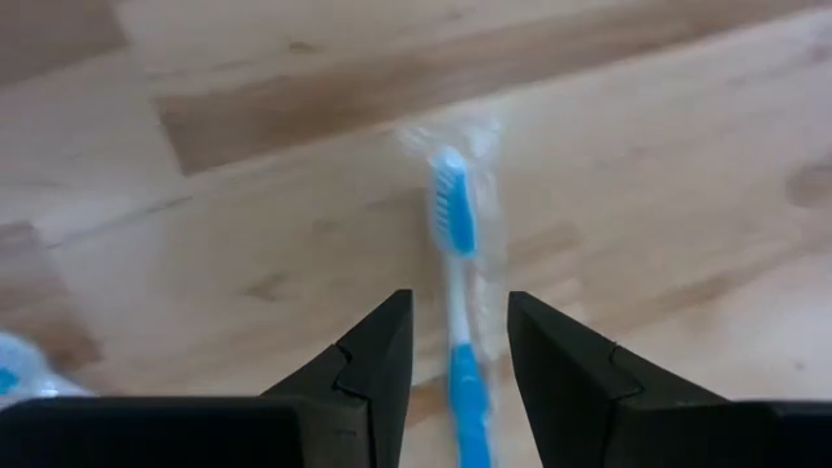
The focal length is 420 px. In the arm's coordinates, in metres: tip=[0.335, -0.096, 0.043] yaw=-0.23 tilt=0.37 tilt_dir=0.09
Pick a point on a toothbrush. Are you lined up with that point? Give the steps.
Toothbrush: at (451, 209)
Going straight down, the gripper lands at: (418, 277)
Offset right in the image ~ 0.010 m
Offset up in the image ~ 0.022 m
Image right, in the arm's axes = (cos(yaw), sin(yaw)) = (cos(-0.23), sin(-0.23)) = (0.974, -0.228)
Image up, in the arm's axes = (-sin(yaw), cos(yaw)) = (0.228, 0.974)
Move = offset right * image right + offset up * image up = 0.010 * (0.974, -0.228) + 0.022 * (0.228, 0.974) = (0.015, 0.019) m
Target = tip + move = (0.335, -0.096) + (0.015, 0.019) = (0.350, -0.077) m
Distance to move = sqrt(0.015**2 + 0.019**2) = 0.024 m
Lined up (within 0.02 m)? 0.024 >= 0.02, so no
